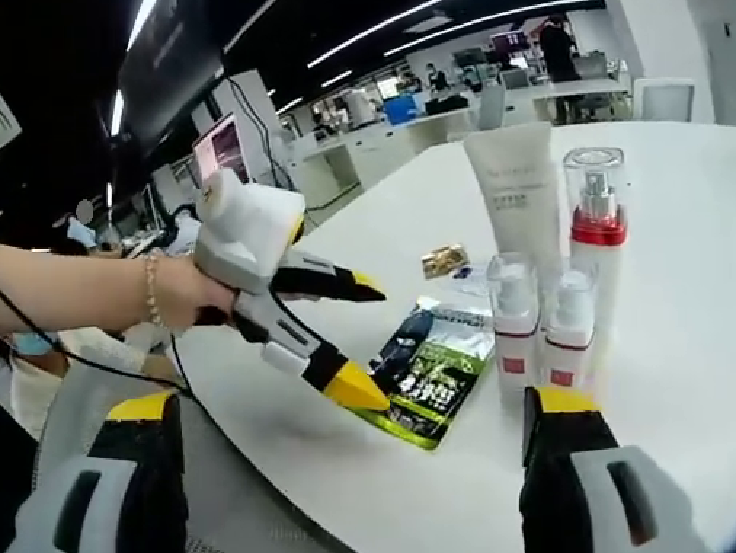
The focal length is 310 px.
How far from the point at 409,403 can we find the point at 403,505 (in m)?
0.093

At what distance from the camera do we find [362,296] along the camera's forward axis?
322mm

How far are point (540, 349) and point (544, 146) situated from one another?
123 mm

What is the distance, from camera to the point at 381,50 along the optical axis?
4.776m

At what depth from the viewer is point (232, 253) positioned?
193 millimetres

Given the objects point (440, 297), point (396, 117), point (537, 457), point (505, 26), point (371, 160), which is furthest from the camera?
point (505, 26)

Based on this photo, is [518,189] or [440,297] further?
[440,297]

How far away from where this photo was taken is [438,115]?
2361 millimetres

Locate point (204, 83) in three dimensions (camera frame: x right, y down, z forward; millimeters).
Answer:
(-354, -419, 505)

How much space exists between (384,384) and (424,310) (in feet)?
0.357

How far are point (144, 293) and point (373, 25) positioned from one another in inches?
216.99

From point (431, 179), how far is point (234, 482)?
786 mm

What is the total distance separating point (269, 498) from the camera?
21.2 centimetres

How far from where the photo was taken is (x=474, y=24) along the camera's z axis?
3892mm

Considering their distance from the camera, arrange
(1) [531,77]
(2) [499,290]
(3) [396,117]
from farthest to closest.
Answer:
1. (1) [531,77]
2. (3) [396,117]
3. (2) [499,290]

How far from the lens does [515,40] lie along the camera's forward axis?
3377 millimetres

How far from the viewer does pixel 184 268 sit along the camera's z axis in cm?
20.6

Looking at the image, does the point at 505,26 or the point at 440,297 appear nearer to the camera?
the point at 440,297

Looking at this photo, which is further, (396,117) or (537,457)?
(396,117)

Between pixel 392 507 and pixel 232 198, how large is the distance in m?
0.238

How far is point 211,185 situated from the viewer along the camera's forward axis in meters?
0.175

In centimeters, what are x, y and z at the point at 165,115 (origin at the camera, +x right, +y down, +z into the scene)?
(-56.1, -44.3, 63.2)

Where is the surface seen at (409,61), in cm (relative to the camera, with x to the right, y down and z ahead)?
(86.0, -410.4, 484.8)
